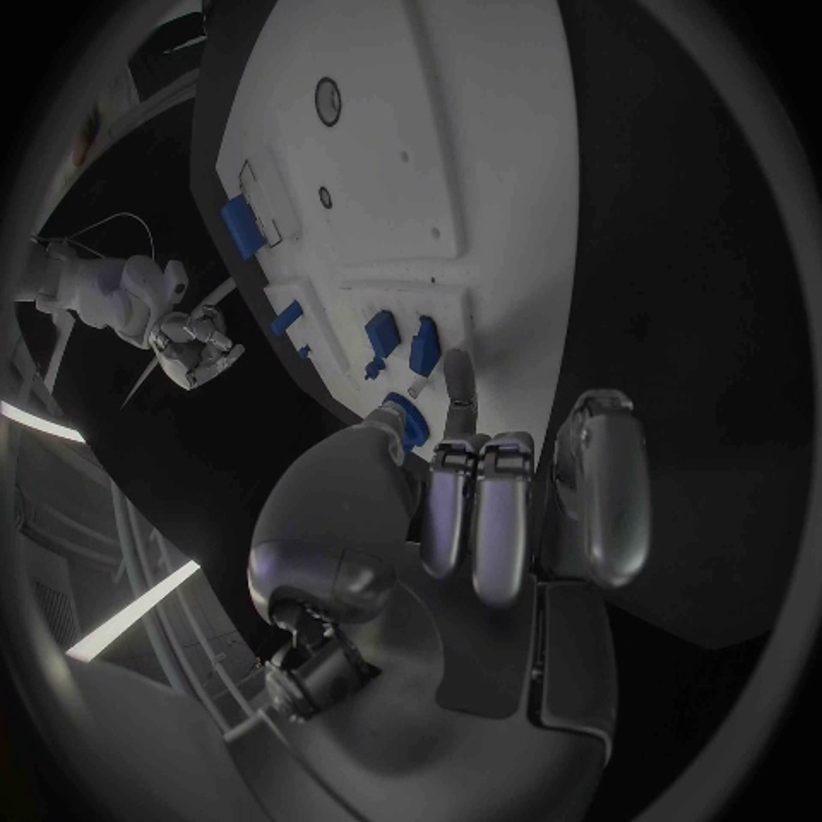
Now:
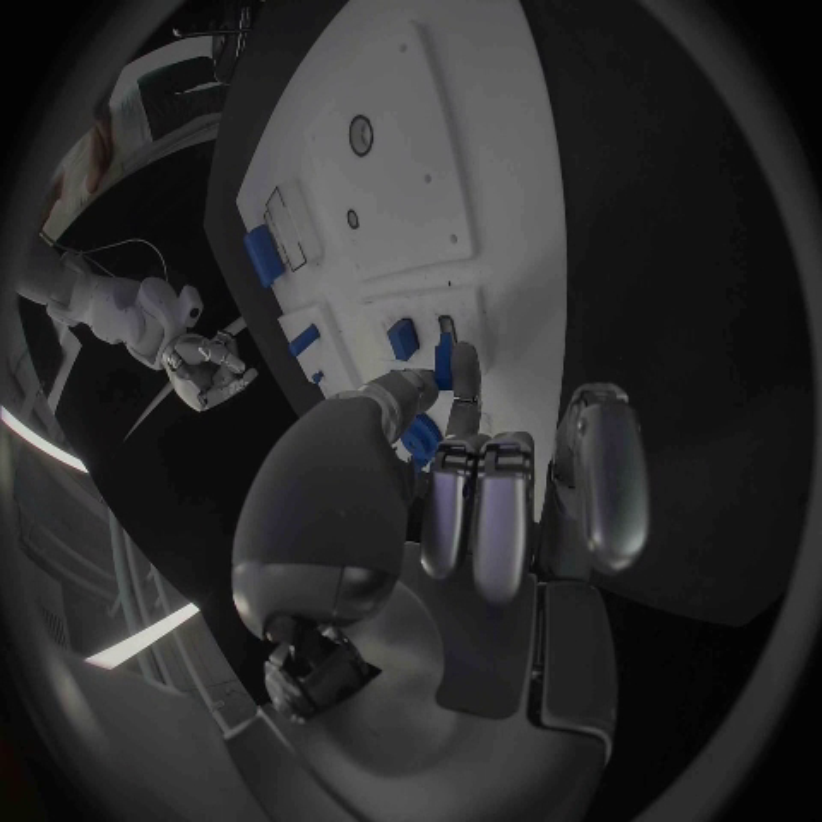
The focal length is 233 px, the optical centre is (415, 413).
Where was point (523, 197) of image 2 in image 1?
[525, 191]
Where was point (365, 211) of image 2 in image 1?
[338, 190]
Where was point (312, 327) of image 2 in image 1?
[295, 304]
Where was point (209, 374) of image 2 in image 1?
[197, 351]
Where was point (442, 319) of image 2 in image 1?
[424, 319]
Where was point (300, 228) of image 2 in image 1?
[274, 204]
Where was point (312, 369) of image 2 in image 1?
[299, 342]
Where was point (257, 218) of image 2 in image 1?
[235, 187]
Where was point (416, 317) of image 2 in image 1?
[397, 312]
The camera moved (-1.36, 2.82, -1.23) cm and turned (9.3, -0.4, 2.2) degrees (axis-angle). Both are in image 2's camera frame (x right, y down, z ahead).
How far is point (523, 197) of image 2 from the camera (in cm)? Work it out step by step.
In image 1: (525, 191)
Lens distortion: too large to triangulate
Depth by eye ≈ 8.8 cm
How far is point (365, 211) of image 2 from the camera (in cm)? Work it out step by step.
In image 1: (338, 190)
Lens distortion: too large to triangulate
Depth by eye ≈ 13.5 cm
